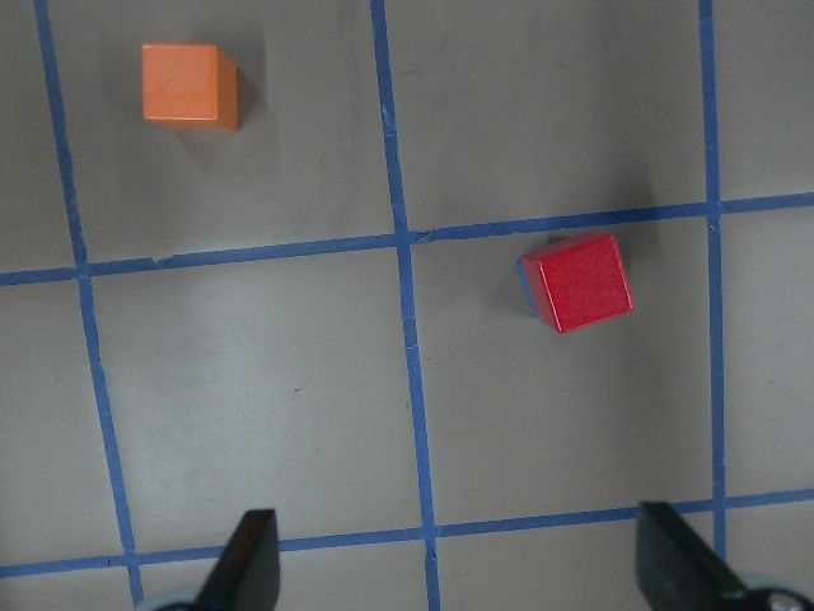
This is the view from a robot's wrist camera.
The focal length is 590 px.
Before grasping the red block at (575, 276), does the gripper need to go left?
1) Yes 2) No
2
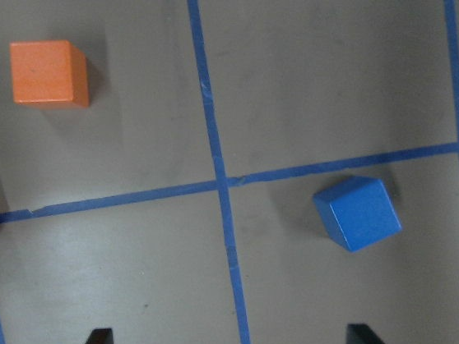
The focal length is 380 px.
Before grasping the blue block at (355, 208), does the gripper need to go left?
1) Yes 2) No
2
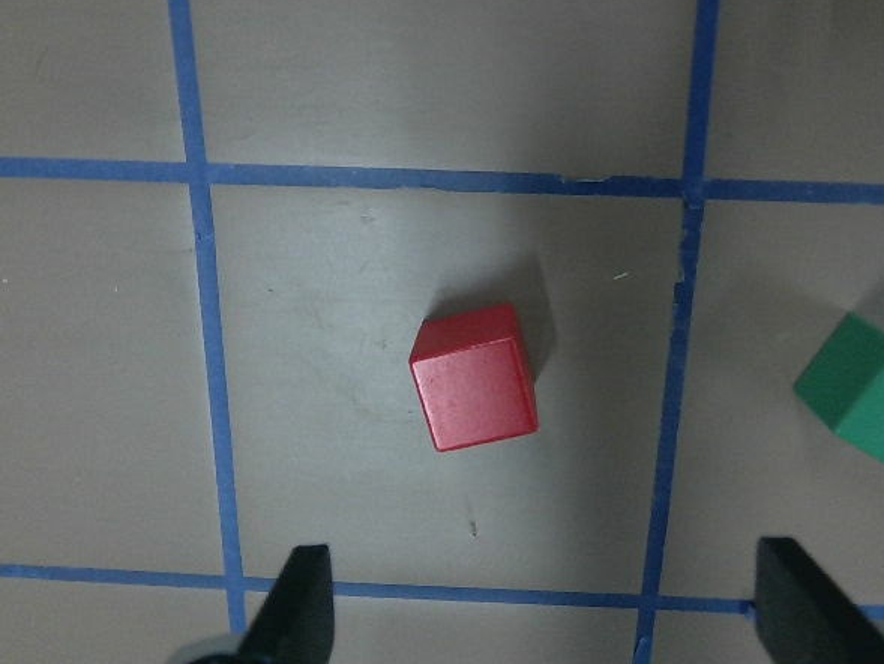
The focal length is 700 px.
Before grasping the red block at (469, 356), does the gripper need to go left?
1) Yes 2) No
1
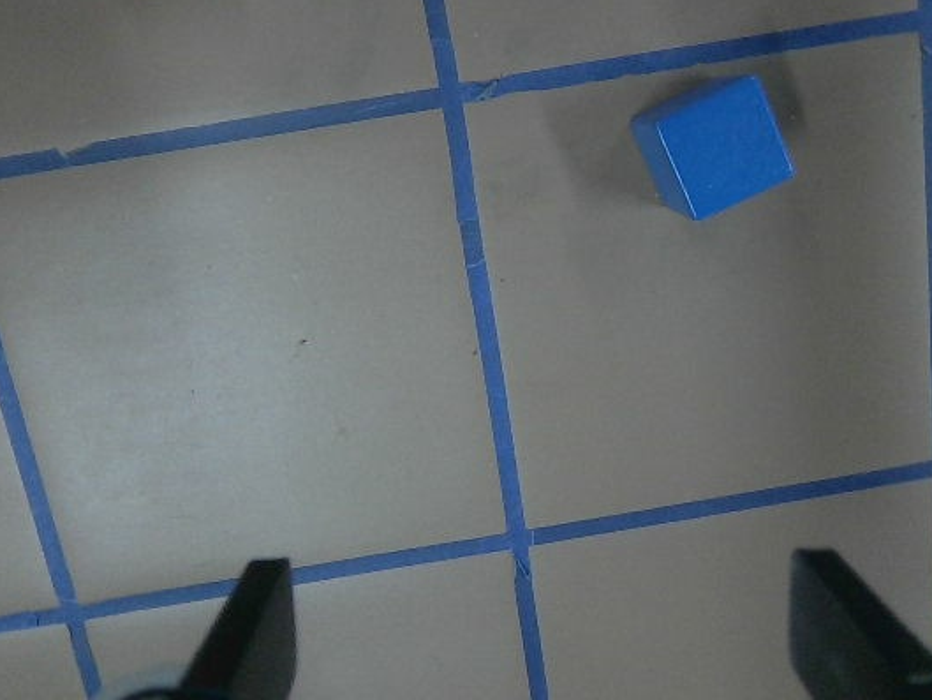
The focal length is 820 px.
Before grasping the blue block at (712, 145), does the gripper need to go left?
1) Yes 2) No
2
